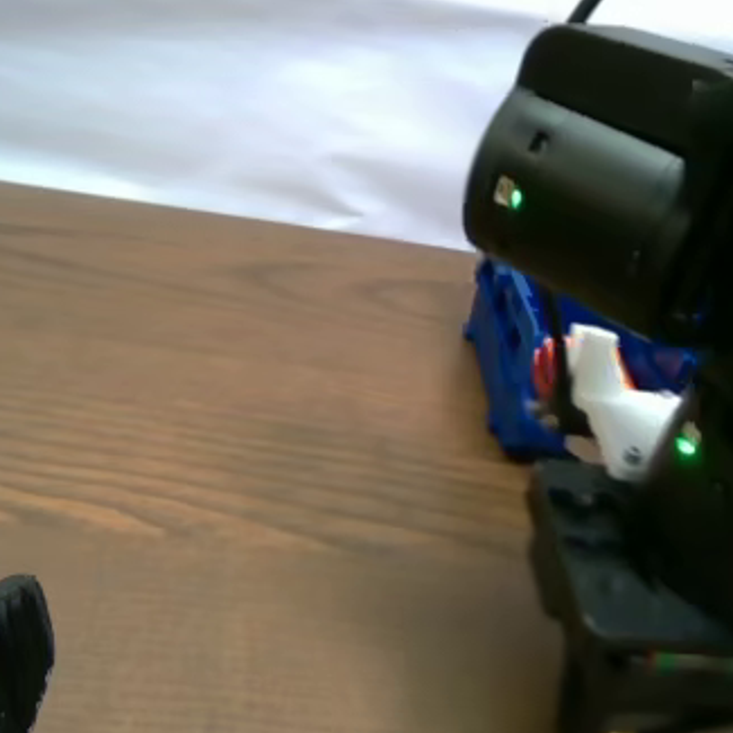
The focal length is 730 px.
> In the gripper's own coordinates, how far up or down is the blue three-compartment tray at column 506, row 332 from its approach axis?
9.9 centimeters down
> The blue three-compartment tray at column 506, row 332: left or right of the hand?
right
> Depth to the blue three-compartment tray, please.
~41.7 centimeters
